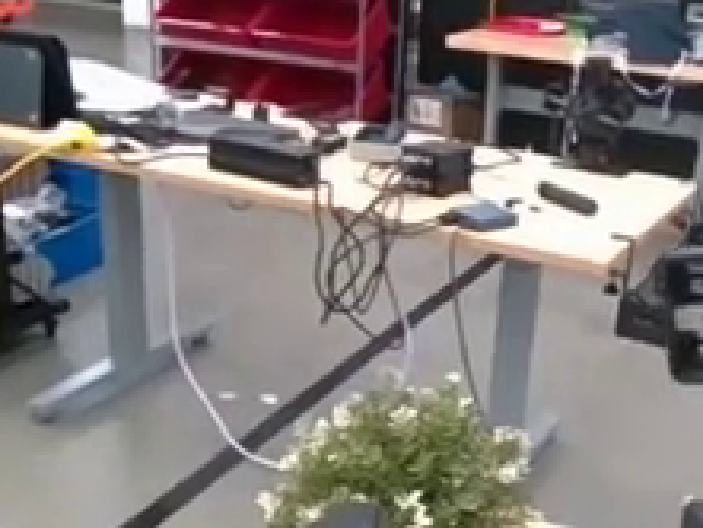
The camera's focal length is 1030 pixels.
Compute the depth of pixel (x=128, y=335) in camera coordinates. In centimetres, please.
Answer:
Close to 314.7 centimetres.
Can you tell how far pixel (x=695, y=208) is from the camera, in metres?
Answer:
2.483 metres, roughly.
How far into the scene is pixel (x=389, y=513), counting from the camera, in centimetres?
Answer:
I'd say 66.7 centimetres.
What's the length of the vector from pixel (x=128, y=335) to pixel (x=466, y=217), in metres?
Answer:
I get 1.385 metres.
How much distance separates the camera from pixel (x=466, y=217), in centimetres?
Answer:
214.0 centimetres, roughly.
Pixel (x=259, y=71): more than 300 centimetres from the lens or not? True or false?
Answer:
true
